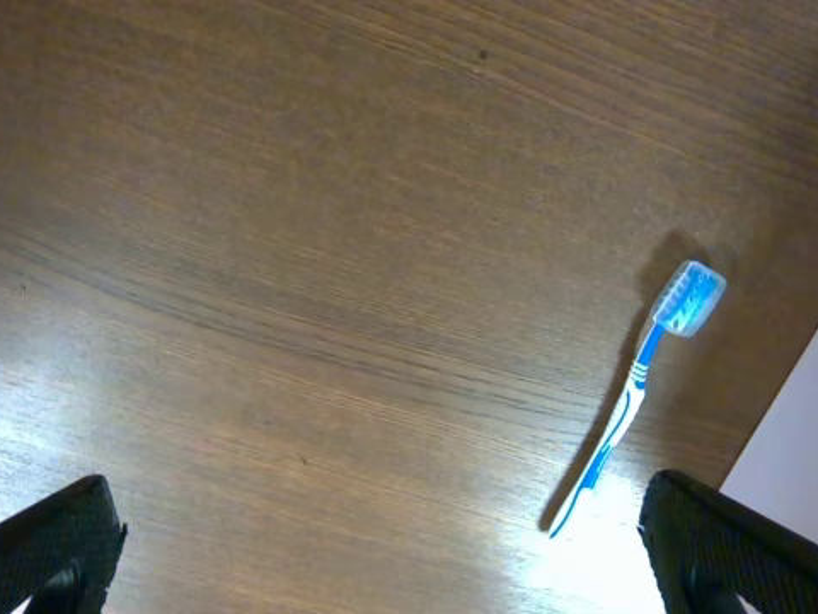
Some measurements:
To be level with the blue toothbrush, the gripper must still advance 7.1 inches.
Measured sideways from the fingers, the position of the blue toothbrush is 6.0 inches right.
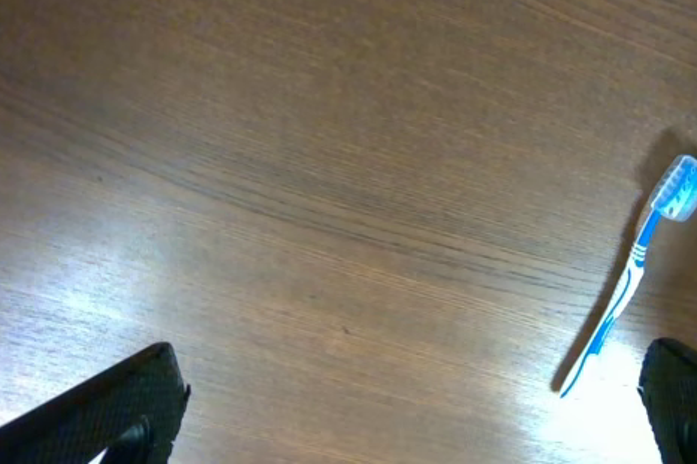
To be level with the blue toothbrush, the gripper must still advance 7.1 inches.
Measured sideways from the fingers, the position of the blue toothbrush is 6.1 inches right.
